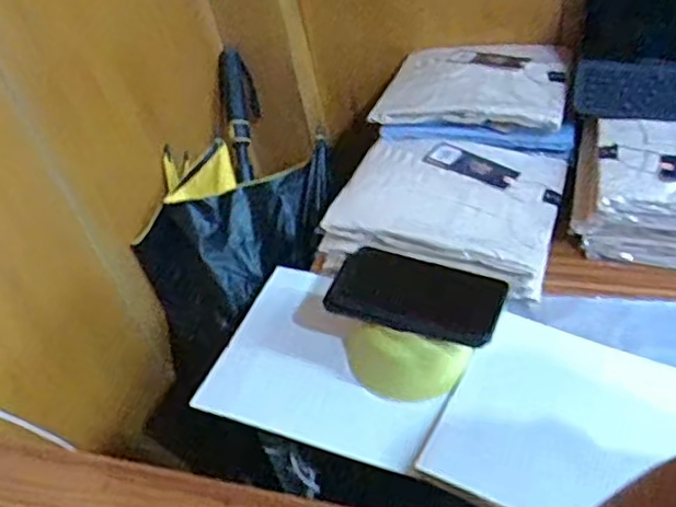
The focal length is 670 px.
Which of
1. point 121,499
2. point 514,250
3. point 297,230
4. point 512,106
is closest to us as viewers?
point 121,499

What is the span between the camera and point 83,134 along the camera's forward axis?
2.792 ft

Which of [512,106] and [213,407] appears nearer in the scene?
[213,407]

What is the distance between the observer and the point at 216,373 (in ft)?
2.390

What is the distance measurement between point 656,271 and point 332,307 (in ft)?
1.266

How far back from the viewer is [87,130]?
855 mm

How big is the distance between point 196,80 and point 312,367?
0.545 meters

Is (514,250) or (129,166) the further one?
(129,166)

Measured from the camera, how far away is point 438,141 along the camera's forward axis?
2.940 ft

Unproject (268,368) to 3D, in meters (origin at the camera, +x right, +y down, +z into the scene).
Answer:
(-0.073, 0.123, 0.740)

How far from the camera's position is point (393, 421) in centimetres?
67.9

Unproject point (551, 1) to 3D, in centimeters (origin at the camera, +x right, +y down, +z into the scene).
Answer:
(35.6, -42.1, 108.1)

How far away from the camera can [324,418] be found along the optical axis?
688 millimetres

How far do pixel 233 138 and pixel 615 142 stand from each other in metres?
0.569

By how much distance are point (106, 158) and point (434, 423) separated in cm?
53.9

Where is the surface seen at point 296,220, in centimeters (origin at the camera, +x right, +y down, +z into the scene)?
(-5.8, -4.8, 97.4)

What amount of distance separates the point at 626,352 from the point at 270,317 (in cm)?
39.2

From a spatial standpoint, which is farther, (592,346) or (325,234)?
(325,234)

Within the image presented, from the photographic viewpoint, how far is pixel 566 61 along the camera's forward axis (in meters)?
0.941

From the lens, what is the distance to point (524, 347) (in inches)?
27.44

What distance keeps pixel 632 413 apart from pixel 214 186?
0.593 m

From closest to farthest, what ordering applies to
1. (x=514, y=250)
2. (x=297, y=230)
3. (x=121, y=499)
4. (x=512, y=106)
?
(x=121, y=499) < (x=514, y=250) < (x=512, y=106) < (x=297, y=230)

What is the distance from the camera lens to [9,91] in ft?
2.430
